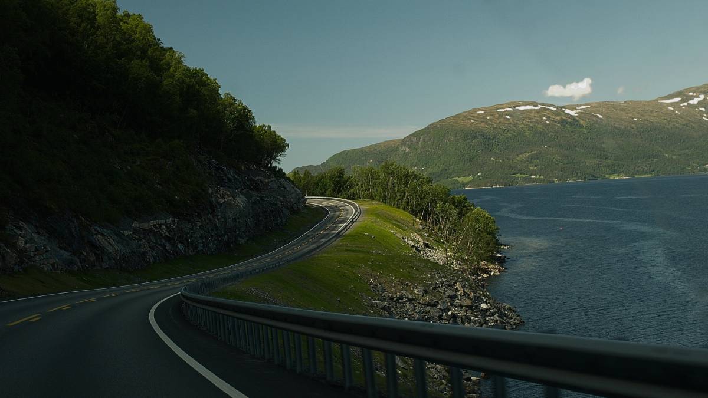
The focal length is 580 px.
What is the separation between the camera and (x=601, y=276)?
72625 mm

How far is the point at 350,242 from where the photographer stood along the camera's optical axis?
7775 centimetres

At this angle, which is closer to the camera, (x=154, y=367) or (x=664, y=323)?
(x=154, y=367)

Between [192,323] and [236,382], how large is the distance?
35.2ft

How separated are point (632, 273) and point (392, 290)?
33192 millimetres

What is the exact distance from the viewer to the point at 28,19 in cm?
6084

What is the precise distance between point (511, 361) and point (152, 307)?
21.6 metres

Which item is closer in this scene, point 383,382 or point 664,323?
point 383,382

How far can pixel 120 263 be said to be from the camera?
160 ft

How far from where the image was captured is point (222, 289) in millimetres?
33156

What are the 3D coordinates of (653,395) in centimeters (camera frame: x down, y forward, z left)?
(106, 311, -160)

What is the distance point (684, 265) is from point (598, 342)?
81925 mm

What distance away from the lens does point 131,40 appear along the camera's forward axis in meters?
78.8

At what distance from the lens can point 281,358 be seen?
34.9 feet

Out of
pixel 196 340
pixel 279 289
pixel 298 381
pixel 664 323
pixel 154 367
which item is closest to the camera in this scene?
pixel 298 381

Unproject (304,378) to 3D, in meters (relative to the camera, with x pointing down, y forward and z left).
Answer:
(2.76, 8.90, 0.76)

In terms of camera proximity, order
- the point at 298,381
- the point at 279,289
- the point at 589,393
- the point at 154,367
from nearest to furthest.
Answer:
the point at 589,393 → the point at 298,381 → the point at 154,367 → the point at 279,289

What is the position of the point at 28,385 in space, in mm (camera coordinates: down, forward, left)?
(2913, 9070, 5094)

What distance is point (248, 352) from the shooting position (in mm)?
12195

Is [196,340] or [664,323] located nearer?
[196,340]

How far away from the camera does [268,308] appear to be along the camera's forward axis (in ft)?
33.3

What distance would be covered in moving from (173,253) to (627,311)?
144 ft

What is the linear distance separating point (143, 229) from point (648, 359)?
185 ft
